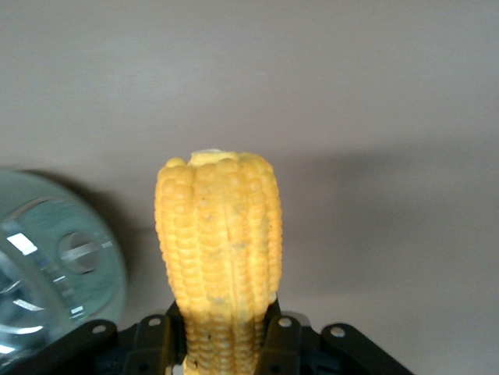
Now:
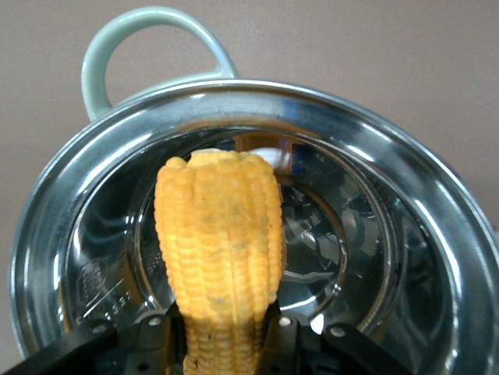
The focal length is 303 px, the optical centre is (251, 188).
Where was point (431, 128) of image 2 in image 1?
[117, 174]
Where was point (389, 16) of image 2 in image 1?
[63, 107]
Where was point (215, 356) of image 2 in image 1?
moved
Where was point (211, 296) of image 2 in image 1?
moved
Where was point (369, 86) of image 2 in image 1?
[68, 153]
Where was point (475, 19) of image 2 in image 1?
[116, 102]
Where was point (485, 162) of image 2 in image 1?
hidden
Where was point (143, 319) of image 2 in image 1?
on the gripper
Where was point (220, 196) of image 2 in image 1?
moved
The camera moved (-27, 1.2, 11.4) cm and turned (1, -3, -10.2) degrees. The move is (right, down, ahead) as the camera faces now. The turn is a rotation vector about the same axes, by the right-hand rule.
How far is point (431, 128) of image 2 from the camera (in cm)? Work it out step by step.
Same point in image 1: (117, 174)
Lens distortion: small
Corrected for the turn = (117, 174) rotated by (-1, 3, 10.2) degrees = (140, 158)
Shift in x = 140 - 431 = -291 px
Pixels from centre = 140 - 251 = -111 px
Depth = (focal length * move right - pixels from centre * move ahead) / shift = (303 * (-27) - (-111) * 11.4) / (-291) = (-8181 - (-1265.4)) / (-291) = -6915.6 / (-291) = 23.8 cm
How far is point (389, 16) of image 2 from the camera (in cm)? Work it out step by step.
Same point in image 1: (63, 107)
Lens distortion: small
Corrected for the turn = (63, 107) rotated by (-1, 3, 10.2) degrees = (101, 85)
Shift in x = 101 - 389 = -288 px
Pixels from centre = 101 - 251 = -150 px
Depth = (focal length * move right - pixels from centre * move ahead) / shift = (303 * (-27) - (-150) * 11.4) / (-288) = (-8181 - (-1710)) / (-288) = -6471 / (-288) = 22.5 cm
